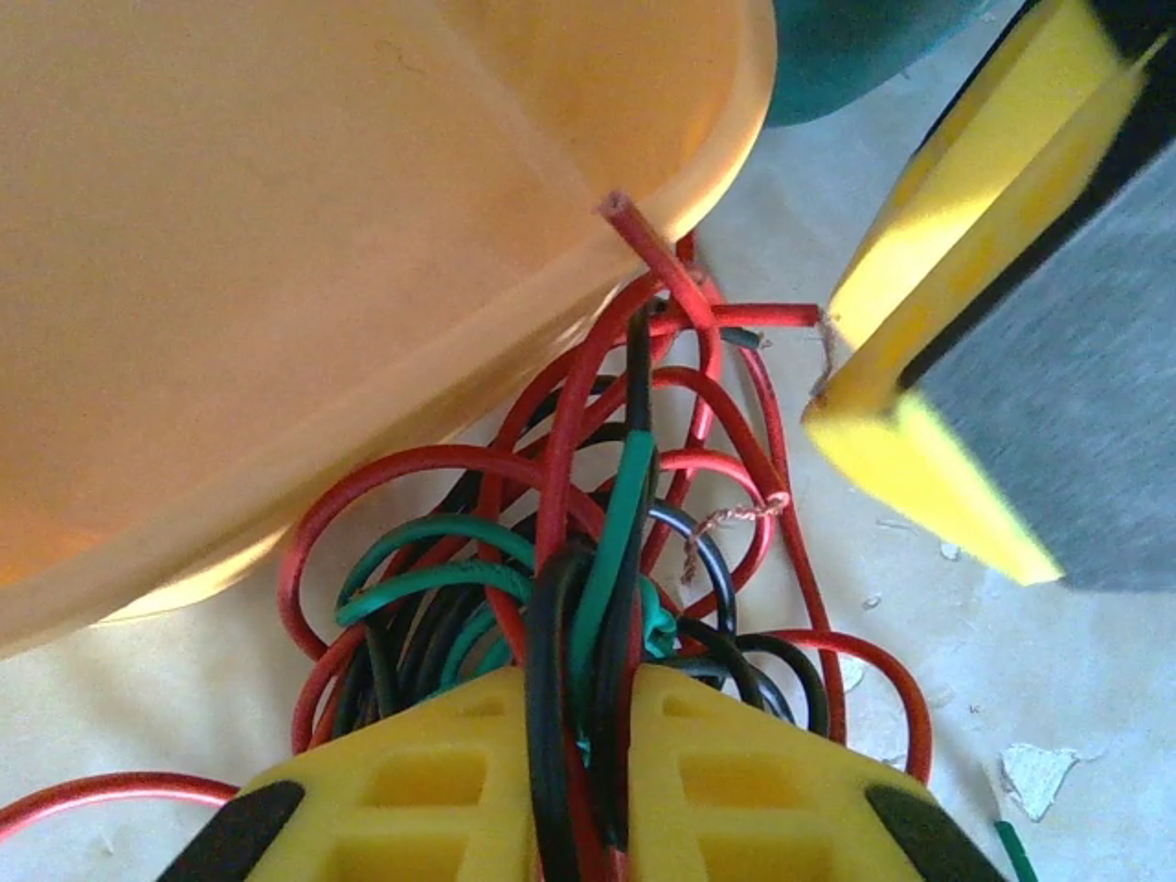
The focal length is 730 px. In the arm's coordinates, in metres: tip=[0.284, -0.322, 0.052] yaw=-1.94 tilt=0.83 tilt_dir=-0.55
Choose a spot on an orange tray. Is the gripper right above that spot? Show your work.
Orange tray: at (278, 276)
Spot straight below the gripper: (582, 710)
Gap right in the image ≈ -0.055 m
Gap up in the image ≈ 0.081 m
Image right, in the arm's axes = (cos(yaw), sin(yaw)) = (cos(-1.94), sin(-1.94)) = (-0.361, -0.933)
Image up, in the arm's axes = (-sin(yaw), cos(yaw)) = (0.933, -0.361)
Move = gap right × image right + gap up × image up = -0.055 × (-0.361, -0.933) + 0.081 × (0.933, -0.361) = (0.095, 0.022) m
Goal = tip + move = (0.284, -0.322) + (0.095, 0.022) = (0.379, -0.300) m
Length of the move = √(0.095² + 0.022²) = 0.098 m
Lined up (within 0.02 m)? 0.098 ≥ 0.02, so no
